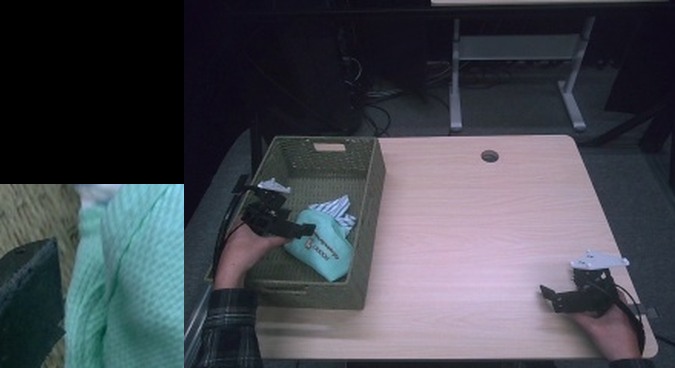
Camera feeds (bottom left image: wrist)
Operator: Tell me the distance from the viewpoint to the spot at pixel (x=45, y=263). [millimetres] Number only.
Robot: 90
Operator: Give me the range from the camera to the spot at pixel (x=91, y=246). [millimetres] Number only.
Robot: 160
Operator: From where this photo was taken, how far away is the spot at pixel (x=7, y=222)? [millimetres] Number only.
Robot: 180
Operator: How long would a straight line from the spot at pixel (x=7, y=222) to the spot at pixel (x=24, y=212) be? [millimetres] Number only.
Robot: 9
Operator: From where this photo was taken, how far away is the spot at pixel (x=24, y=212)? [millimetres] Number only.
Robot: 180
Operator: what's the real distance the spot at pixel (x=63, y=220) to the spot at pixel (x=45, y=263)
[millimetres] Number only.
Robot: 88
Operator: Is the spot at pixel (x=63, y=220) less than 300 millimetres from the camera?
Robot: Yes
